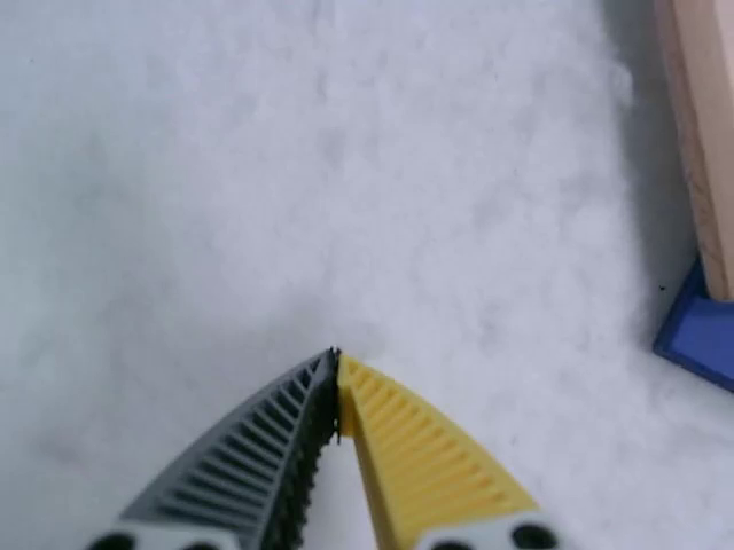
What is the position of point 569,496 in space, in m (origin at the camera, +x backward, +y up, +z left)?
(-0.130, -0.055, -0.051)

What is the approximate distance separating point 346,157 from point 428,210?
0.093ft

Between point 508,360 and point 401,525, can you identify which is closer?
point 401,525

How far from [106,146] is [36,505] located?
108 millimetres

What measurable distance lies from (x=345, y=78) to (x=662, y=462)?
134 mm

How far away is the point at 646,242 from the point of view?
135 mm

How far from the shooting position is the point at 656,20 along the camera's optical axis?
13.7cm

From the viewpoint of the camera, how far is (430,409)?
105 mm

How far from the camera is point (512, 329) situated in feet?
0.451

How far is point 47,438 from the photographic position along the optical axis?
5.89 inches

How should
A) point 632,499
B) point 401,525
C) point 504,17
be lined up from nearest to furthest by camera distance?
point 401,525
point 632,499
point 504,17

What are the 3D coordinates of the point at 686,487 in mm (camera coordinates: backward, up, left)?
(-127, -51, -78)

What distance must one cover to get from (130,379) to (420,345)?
0.274 feet

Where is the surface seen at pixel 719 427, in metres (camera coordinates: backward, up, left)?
(-0.128, -0.037, -0.087)

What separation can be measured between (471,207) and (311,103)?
0.186ft

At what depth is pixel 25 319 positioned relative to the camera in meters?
0.156

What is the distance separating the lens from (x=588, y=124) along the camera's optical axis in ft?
0.466

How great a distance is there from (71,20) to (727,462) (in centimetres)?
23.0

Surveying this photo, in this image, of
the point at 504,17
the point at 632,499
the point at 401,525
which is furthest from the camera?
the point at 504,17

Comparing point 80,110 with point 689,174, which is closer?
point 689,174

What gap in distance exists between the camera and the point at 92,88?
0.164m

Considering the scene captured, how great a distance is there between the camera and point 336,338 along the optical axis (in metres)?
0.143
